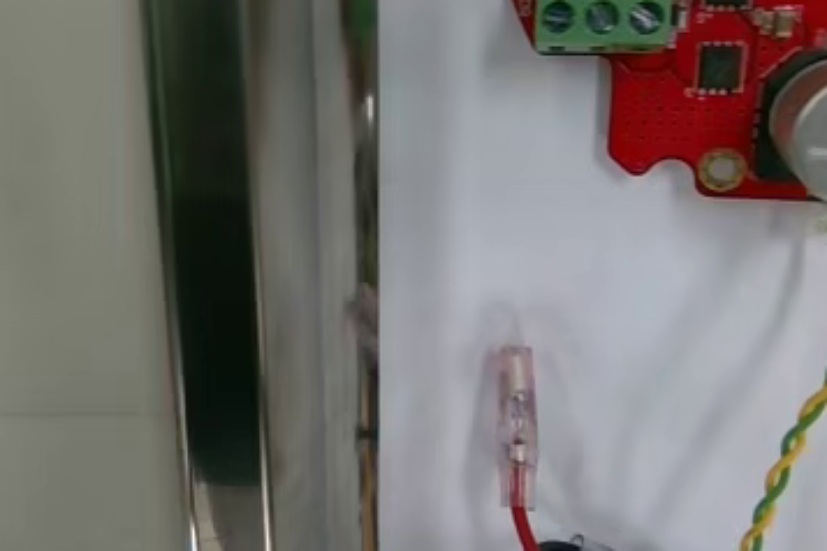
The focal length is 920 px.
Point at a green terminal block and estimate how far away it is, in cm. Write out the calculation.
Position in the image: (566, 8)
Edges: (536, 10), (670, 10)
Size in the image = 670 - 536 = 134 px
True size ~ 1.5 cm
Distance from the camera = focal length * true size / size in the image = 920 * 1.5 / 134 = 10.3 cm
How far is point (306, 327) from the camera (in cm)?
11.9
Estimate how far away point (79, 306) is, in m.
0.14
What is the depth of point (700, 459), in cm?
14.0
